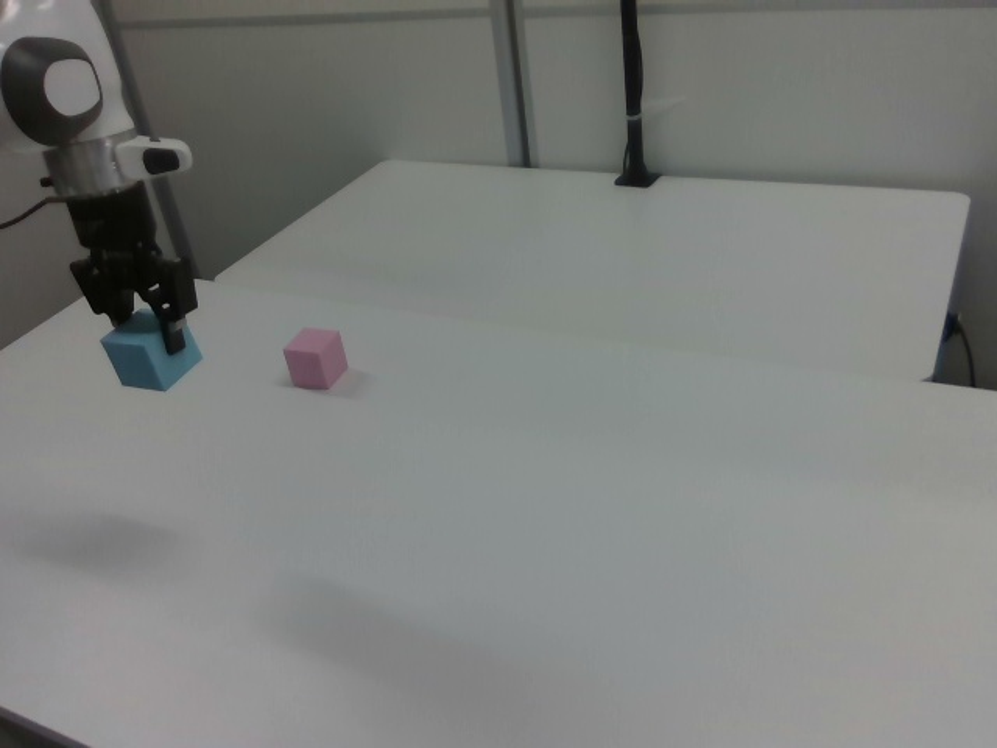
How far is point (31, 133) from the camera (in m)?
0.783
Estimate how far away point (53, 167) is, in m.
0.886
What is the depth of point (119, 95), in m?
0.894
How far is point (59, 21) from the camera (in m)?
0.825
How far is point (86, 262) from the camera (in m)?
0.980
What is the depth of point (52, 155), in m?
0.878
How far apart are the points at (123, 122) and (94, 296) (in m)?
0.195
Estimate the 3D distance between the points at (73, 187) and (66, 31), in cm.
13.9
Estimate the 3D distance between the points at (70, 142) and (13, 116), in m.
0.109
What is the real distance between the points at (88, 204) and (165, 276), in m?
0.096
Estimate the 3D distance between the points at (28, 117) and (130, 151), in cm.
12.4
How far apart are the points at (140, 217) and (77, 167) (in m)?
0.074
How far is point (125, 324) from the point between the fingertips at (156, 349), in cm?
4.1
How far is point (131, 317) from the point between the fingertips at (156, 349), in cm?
4.4
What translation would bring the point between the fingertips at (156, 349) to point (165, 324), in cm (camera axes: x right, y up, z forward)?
2.2, 2.5, -3.3
